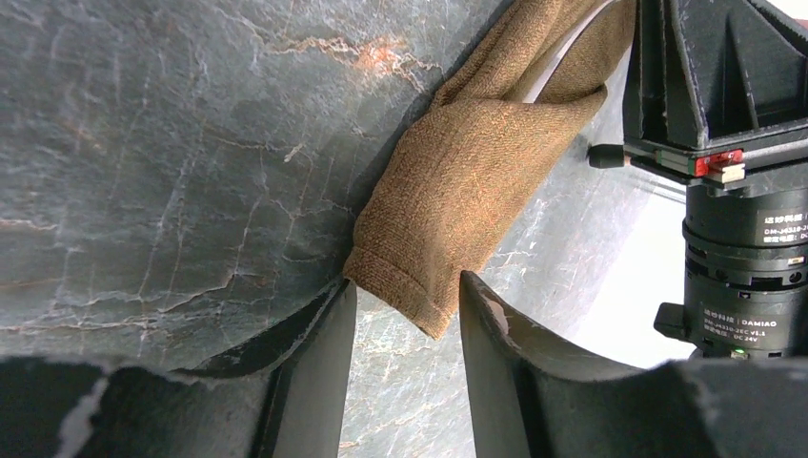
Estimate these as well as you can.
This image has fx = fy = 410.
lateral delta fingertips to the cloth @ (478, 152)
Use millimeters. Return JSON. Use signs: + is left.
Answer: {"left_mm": -25}
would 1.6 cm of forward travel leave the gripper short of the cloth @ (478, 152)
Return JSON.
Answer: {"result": true}
